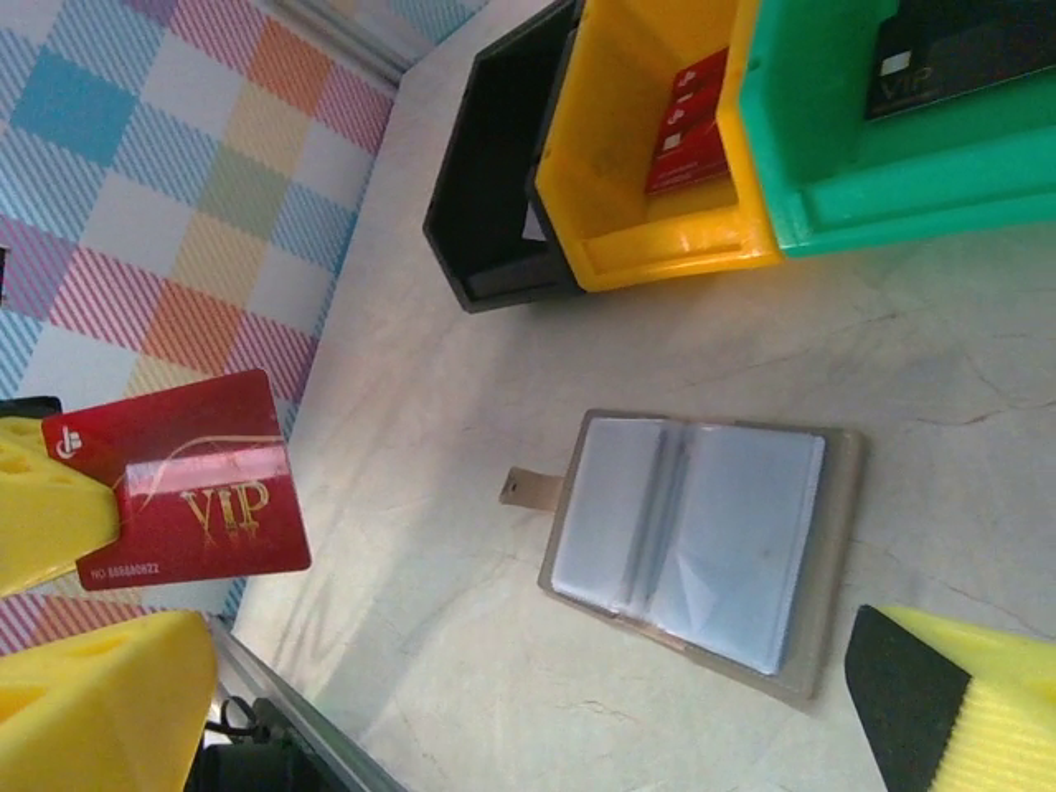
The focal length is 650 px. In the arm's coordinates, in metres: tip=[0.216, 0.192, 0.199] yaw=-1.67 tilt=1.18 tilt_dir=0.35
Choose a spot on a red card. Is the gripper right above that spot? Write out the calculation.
Red card: pixel (192, 457)
Spot straight below the gripper: (960, 710)
Gap right in the picture ≈ -0.106 m
Gap up in the picture ≈ 0.058 m
Picture right, in the arm's axes = (cos(yaw), sin(yaw)) = (cos(-1.67), sin(-1.67)) = (-0.099, -0.995)
Picture up, in the arm's axes = (-sin(yaw), cos(yaw)) = (0.995, -0.099)
Move = gap right * picture right + gap up * picture up = -0.106 * (-0.099, -0.995) + 0.058 * (0.995, -0.099) = (0.068, 0.100) m
New position = tip + move = (0.216, 0.192) + (0.068, 0.100) = (0.284, 0.292) m
Distance to move = sqrt(0.068^2 + 0.100^2) = 0.121 m
Lined up (within 0.02 m)? 0.121 >= 0.02, so no
